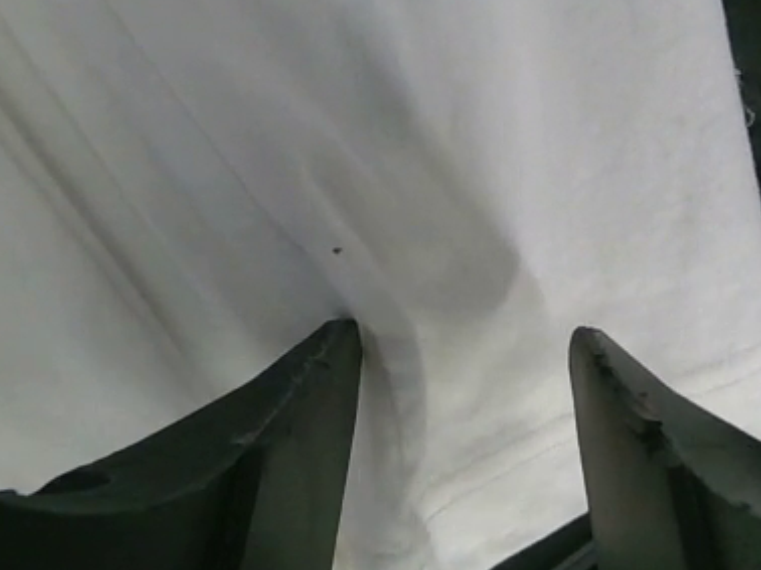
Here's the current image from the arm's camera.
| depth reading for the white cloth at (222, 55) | 0.13m |
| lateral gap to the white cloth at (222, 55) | Left by 0.04m |
